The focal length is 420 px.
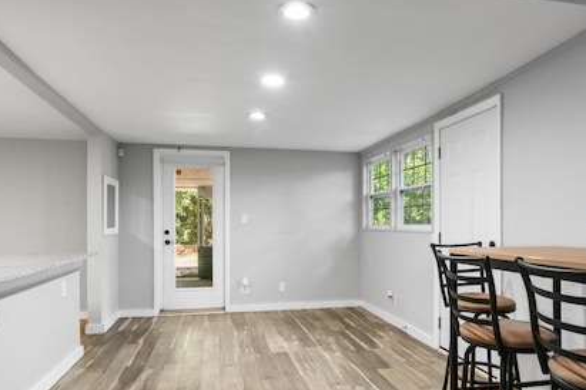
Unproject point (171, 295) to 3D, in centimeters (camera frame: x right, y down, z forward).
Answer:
(-159, 134, 559)

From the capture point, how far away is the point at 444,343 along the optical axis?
3.72 meters

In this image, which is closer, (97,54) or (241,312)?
(97,54)

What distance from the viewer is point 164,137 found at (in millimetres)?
5163

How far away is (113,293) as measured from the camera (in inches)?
198

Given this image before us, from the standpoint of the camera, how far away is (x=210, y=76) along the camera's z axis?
308 centimetres

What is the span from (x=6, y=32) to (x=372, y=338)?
3.76m

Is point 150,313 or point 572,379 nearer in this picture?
point 572,379

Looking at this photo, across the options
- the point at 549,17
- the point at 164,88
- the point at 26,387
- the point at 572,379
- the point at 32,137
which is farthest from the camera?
the point at 32,137

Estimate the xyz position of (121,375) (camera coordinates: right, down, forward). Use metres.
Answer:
(-1.32, 1.40, 3.24)

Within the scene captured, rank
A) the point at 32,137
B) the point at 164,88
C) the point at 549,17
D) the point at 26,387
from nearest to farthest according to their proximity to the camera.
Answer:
the point at 549,17
the point at 26,387
the point at 164,88
the point at 32,137

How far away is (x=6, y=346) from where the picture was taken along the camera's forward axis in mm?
2448

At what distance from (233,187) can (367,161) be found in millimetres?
1860

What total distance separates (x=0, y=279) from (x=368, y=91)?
2696 millimetres

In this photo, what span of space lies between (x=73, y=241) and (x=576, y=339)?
5.14 meters

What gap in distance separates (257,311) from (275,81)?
3.42m

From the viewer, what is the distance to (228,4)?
210cm

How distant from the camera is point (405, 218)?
4.73m

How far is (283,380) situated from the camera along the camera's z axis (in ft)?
10.0

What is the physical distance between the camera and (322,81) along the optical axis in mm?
3181

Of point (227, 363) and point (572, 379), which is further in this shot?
point (227, 363)

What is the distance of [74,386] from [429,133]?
12.1ft

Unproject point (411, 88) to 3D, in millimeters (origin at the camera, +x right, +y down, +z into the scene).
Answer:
(918, -809, 3303)
